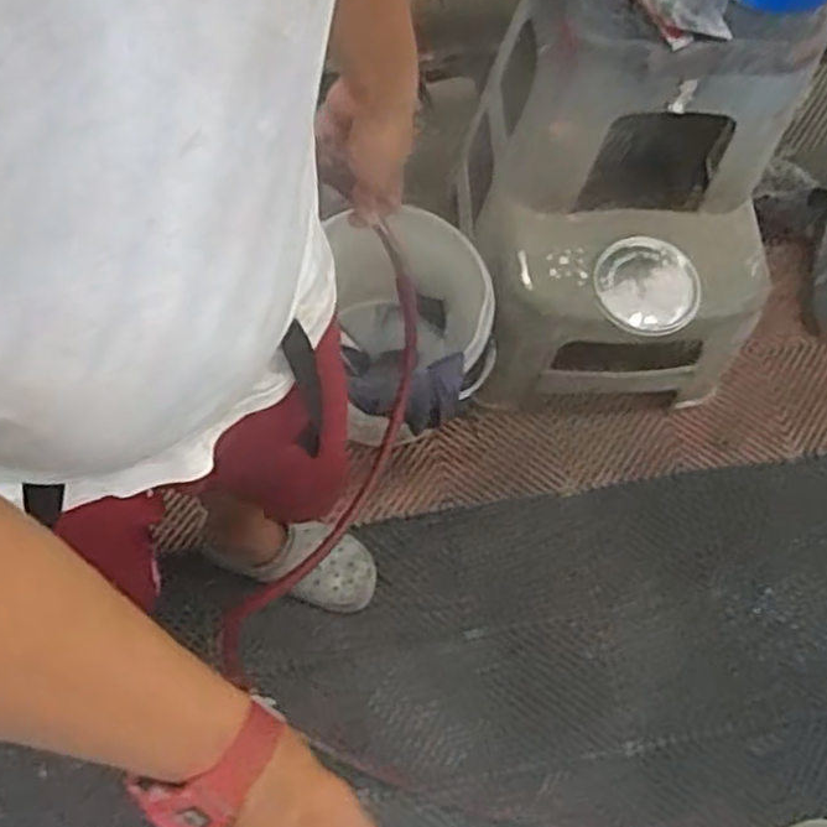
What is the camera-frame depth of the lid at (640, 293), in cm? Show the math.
Edge pixels: (592, 288), (701, 288)
Real span across the line of sight ≈ 15.6 cm
Span in the image = 701 − 592 = 109 px
Focal length ≈ 870 px
Distance from the camera = focal length × real span / span in the image = 870 × 15.6 / 109 = 124.5 cm
